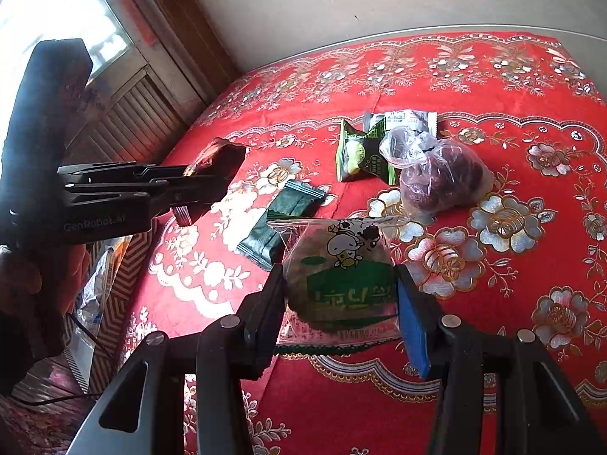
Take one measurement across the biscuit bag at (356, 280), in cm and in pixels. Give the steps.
Physical size: about 4.6 cm
Opposite edges: (285, 282), (395, 279)
Apparent size = sqrt((395 - 285)^2 + (282 - 279)^2) = 110 px
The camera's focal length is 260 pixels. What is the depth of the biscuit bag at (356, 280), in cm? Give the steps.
Depth = focal length * physical size / apparent size = 260 * 4.6 / 110 = 10.9 cm
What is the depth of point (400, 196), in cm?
21.4
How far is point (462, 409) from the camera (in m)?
0.039
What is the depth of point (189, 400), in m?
0.168
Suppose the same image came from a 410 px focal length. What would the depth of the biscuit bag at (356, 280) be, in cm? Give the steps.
Depth = focal length * physical size / apparent size = 410 * 4.6 / 110 = 17.1 cm
